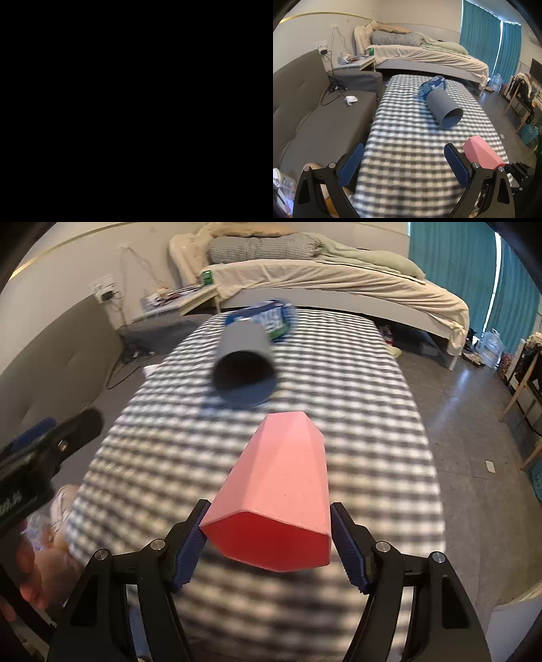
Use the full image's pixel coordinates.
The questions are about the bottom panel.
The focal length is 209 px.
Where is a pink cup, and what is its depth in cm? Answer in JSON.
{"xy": [280, 489], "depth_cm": 8.8}
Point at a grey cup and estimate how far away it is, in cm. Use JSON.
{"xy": [245, 365], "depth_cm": 24.7}
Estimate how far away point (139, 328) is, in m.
0.70
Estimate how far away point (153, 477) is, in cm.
18.1
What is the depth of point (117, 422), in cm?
23.7
